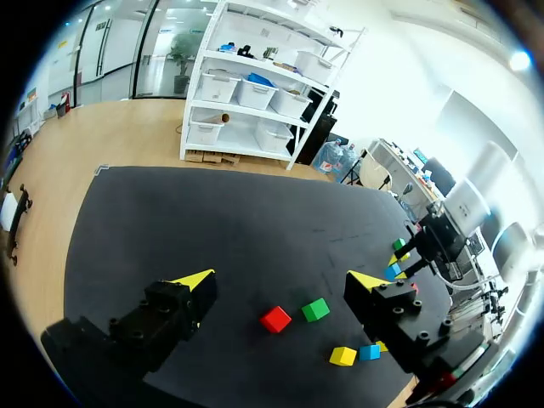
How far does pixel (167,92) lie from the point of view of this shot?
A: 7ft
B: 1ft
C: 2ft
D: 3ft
A
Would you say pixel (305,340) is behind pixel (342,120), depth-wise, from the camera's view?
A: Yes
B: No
B
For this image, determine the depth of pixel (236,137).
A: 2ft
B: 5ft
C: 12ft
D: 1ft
B
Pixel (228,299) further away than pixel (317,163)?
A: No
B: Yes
A
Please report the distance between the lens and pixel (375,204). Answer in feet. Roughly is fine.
2ft.
